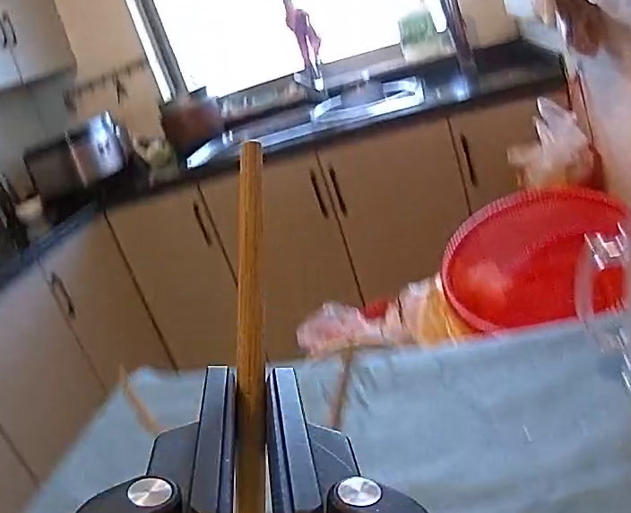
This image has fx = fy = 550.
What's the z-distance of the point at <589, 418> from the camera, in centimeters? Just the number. 42
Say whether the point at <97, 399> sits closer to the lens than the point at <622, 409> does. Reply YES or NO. NO.
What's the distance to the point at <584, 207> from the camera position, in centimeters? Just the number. 85
